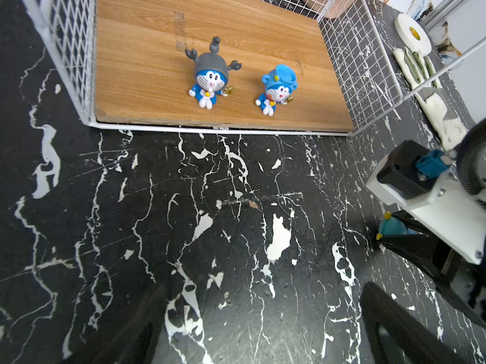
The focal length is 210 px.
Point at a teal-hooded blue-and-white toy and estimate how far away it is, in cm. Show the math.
Pixel: (280, 83)
Endpoints: (256, 104), (295, 74)
Size in pixels = √((295 − 256)² + (104 − 74)²) = 49 px
Actual size ≈ 4.8 cm
Distance from the camera = focal length × actual size ÷ size in pixels = 210 × 4.8 ÷ 49 = 20.6 cm
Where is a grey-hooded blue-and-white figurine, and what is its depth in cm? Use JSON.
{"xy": [212, 70], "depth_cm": 16.8}
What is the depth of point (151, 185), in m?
0.171
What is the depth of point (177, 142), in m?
0.191
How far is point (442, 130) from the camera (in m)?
0.425
